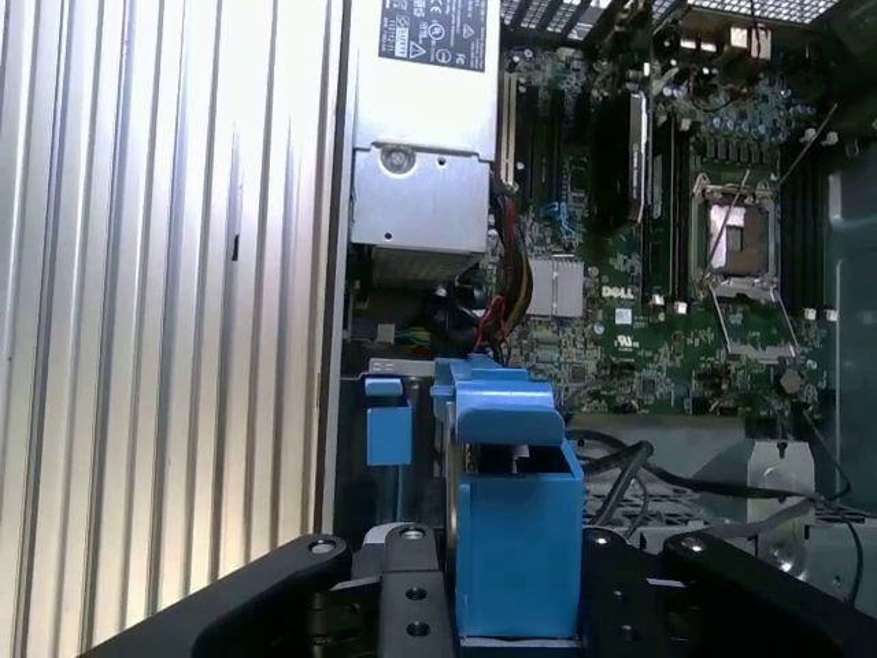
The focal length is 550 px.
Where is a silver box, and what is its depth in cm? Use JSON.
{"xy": [425, 115], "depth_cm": 24.7}
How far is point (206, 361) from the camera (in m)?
0.384
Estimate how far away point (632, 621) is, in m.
0.084
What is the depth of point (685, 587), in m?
0.100
